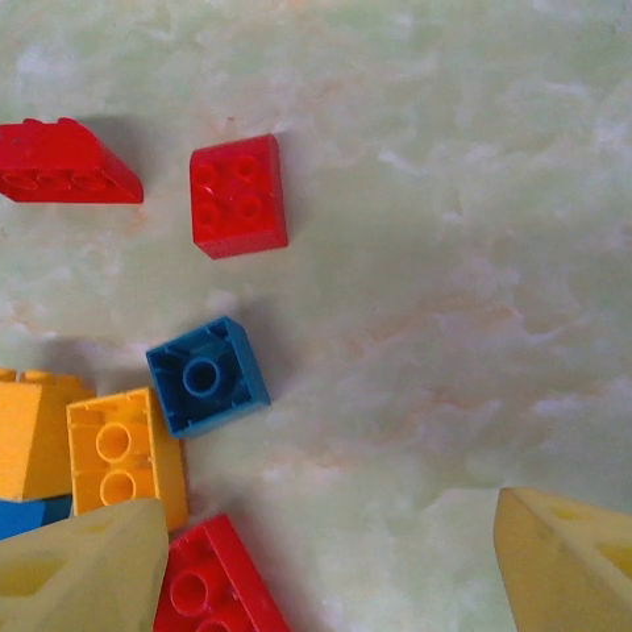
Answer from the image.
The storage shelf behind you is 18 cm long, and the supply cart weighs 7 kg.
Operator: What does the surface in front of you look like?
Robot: It is a pale green surface with a marbled pattern of white and brownish streaks.
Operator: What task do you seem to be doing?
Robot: I seem to be getting ready to pick up or sort toy building bricks.
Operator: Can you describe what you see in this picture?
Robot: Several red, blue and yellow-orange toy building bricks lie scattered on a pale green marbled surface, with my two pale yellow gripper fingers showing at the bottom corners.
Operator: Is the upturned blue brick at (207, 377) left or right of the robot hand?
Robot: Left.
Operator: For alignment with the red square brick at (238, 196), what lateral step should the arm take (millimetres)?
Robot: 31 mm to the left.
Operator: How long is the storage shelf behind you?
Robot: The storage shelf behind me is 18 cm long.
Operator: How far to the side of the end effector does the red arched brick at (48, 161) lie (millimetres)?
Robot: 105 mm to the left.
